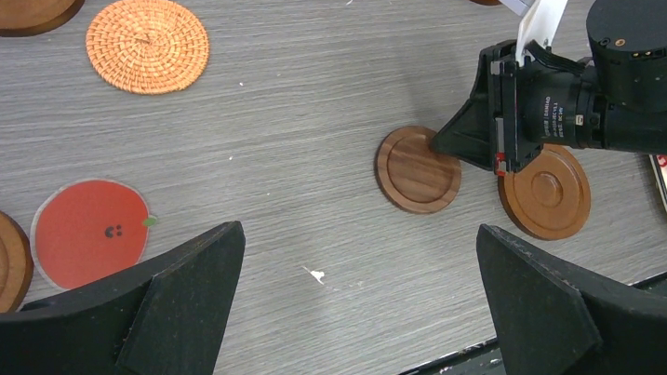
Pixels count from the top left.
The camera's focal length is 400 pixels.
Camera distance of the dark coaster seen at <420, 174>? 391 mm
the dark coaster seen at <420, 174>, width 88 mm
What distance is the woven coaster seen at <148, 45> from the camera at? 353 mm
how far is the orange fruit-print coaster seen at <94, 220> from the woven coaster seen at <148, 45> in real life 159 mm
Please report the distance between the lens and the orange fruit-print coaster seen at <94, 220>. 311 mm
